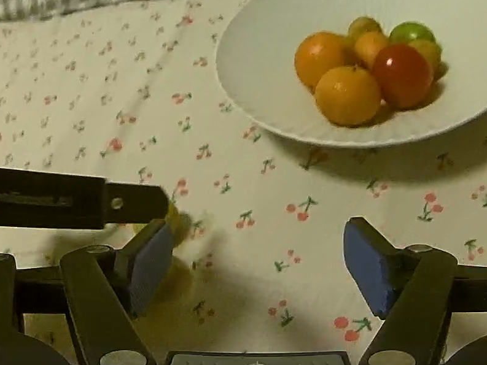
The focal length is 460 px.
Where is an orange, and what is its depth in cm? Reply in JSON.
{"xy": [348, 94], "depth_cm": 24.3}
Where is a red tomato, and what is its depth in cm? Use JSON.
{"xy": [403, 74], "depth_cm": 24.8}
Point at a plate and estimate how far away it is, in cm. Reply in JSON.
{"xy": [478, 24], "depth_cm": 29.0}
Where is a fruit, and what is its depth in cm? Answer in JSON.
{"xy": [409, 30], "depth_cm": 29.8}
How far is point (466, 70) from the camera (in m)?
0.268
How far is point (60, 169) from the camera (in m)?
0.329
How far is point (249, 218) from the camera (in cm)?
25.5
